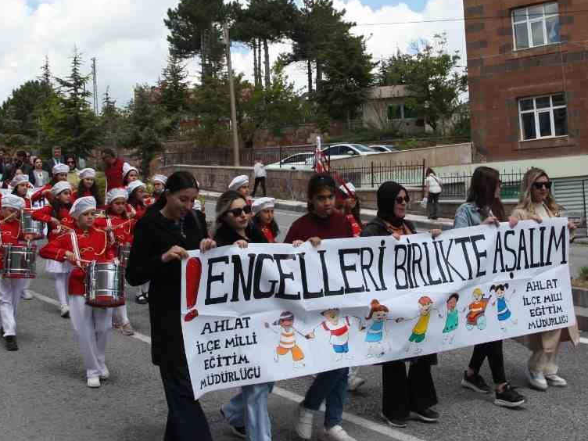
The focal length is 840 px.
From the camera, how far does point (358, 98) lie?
62.8 m

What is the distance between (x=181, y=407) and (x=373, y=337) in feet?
5.49

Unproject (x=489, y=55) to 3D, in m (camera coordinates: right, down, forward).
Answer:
(7.27, -6.14, 30.81)

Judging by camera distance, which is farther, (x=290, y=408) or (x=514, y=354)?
(x=514, y=354)

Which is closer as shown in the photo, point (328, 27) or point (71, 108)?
point (71, 108)

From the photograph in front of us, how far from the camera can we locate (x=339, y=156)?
42705 mm

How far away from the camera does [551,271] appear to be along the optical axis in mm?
7560

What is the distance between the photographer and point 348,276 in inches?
246

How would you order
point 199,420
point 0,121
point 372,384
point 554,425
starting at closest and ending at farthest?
point 199,420
point 554,425
point 372,384
point 0,121

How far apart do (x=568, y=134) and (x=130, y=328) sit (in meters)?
22.9

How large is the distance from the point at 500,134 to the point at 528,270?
79.6 feet

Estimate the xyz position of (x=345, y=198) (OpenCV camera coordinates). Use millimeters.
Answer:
(487, -215, 7893)

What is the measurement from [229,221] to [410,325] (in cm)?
177

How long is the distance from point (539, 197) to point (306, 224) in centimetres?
243

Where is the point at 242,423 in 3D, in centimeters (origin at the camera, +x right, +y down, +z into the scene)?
(-37, 143, 612)

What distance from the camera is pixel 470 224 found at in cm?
717

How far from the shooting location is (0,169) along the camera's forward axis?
70.8ft

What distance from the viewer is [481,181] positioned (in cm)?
723

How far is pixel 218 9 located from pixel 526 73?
50271 mm

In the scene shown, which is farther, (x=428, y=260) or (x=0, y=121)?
(x=0, y=121)

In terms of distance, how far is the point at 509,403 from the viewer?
6755 mm

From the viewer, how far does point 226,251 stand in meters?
5.58

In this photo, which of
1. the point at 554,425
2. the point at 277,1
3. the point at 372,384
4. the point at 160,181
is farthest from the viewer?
the point at 277,1
